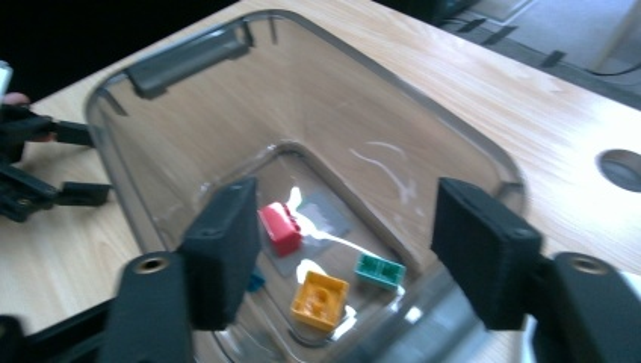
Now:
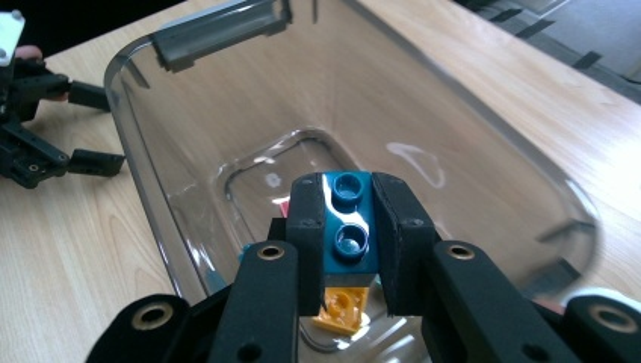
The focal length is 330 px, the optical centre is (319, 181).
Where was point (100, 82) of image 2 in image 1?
[82, 118]
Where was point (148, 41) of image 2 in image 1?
[122, 73]
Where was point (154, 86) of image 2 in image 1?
[132, 114]
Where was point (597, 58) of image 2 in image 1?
[561, 56]
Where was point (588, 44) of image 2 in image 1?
[552, 44]
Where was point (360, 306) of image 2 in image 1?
[339, 300]
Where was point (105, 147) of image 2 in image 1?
[91, 179]
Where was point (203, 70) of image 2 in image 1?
[177, 96]
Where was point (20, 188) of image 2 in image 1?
[12, 225]
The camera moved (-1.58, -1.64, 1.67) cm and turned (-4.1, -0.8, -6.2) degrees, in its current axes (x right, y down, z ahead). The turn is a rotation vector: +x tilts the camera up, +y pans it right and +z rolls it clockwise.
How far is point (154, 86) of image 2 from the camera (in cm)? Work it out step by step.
Match in image 1: (132, 114)
Lens distortion: small
Corrected for the turn = (132, 114) rotated by (4.1, 0.8, 6.2) degrees = (144, 70)
Shift in y = 70 - 86 = -16 px
Pixels from centre = 70 - 181 = -111 px
Depth = (focal length * move down - pixels from centre * move ahead) / shift = (330 * (-1.64) - (-111) * 1.67) / (-16) = (-541.2 - (-185.37)) / (-16) = -355.83 / (-16) = 22.2 cm
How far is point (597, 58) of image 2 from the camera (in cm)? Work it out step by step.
Match in image 1: (561, 56)
Lens distortion: small
Corrected for the turn = (561, 56) rotated by (4.1, 0.8, 6.2) degrees = (589, 55)
Shift in x = 589 - 597 = -8 px, too small to triangulate
Depth ~ 131.7 cm
